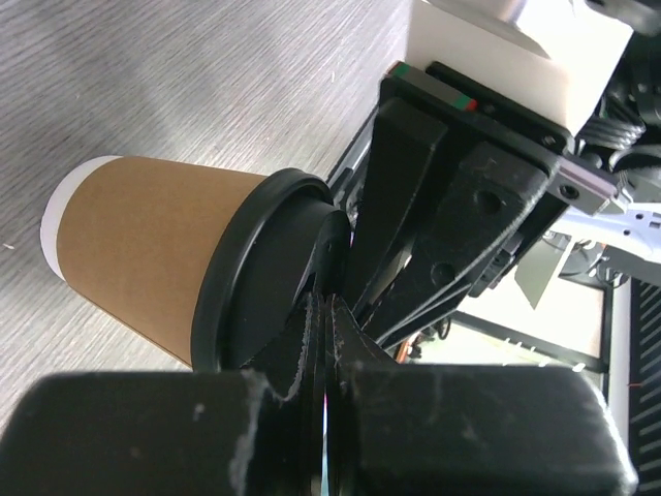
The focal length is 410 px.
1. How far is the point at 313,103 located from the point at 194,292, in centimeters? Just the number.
25.4
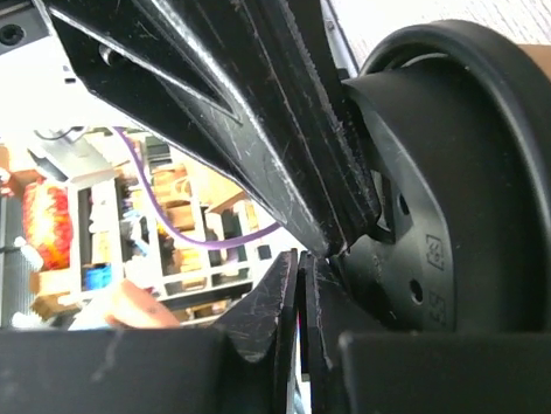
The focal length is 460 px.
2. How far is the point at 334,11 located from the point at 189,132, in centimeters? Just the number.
30.6
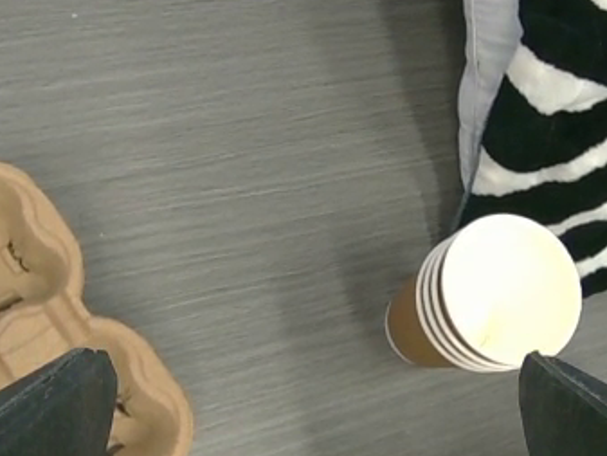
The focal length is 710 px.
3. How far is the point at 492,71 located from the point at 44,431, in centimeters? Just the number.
42.3
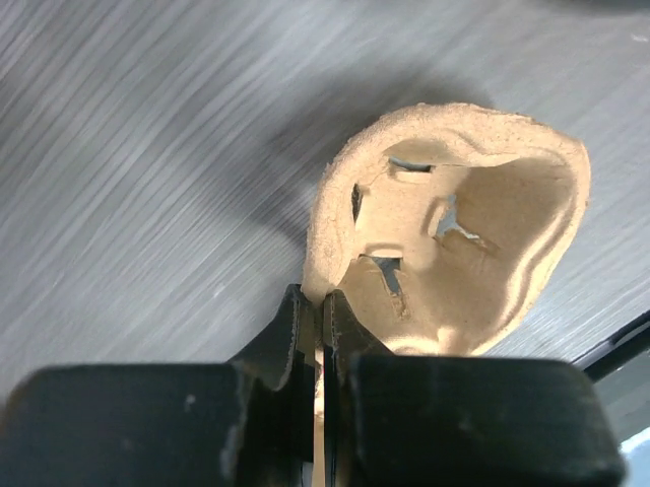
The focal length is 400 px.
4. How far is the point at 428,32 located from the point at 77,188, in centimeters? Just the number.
13.8
